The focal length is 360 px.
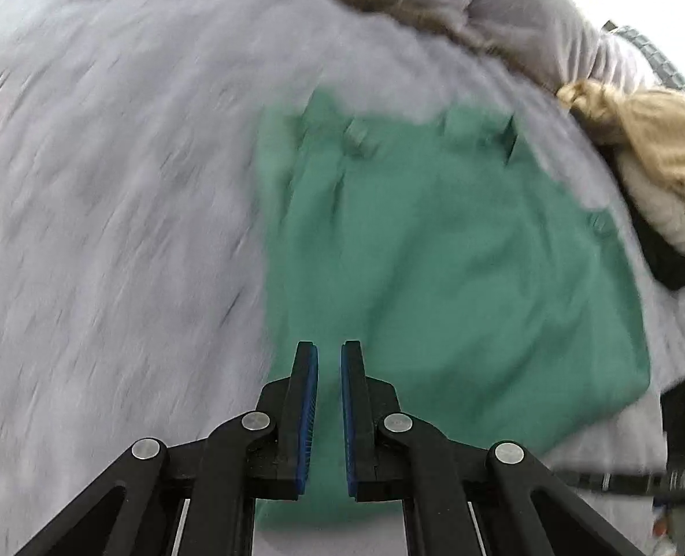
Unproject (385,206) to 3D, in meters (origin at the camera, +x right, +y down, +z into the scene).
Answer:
(0.031, -0.050, 0.248)

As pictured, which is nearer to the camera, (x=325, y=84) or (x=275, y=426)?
(x=275, y=426)

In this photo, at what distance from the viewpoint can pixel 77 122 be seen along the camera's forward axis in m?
0.19

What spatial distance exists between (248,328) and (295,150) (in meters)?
0.12

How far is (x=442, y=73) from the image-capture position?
427mm

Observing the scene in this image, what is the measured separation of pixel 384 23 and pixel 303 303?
46.7 centimetres

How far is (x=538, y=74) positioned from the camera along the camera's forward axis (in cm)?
61.4

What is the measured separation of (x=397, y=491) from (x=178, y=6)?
0.46 metres

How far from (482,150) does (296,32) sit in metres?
0.25

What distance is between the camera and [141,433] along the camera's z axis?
153 millimetres

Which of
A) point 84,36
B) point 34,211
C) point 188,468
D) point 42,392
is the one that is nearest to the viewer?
point 188,468

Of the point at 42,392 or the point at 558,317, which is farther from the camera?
the point at 558,317

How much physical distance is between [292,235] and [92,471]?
180 millimetres

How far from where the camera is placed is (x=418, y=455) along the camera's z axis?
65 millimetres

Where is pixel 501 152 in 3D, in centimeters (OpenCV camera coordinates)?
(19.5, -14.9, 38.3)

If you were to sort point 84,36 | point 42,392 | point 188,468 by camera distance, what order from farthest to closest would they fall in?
1. point 84,36
2. point 42,392
3. point 188,468

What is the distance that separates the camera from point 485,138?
0.37 m

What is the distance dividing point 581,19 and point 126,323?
42.98 inches

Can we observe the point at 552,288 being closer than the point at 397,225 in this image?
No

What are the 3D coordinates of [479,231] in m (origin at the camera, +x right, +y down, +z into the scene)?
(0.123, -0.041, 0.301)

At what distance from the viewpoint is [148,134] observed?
0.21 meters

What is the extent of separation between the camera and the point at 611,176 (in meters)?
0.60

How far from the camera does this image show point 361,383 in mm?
95
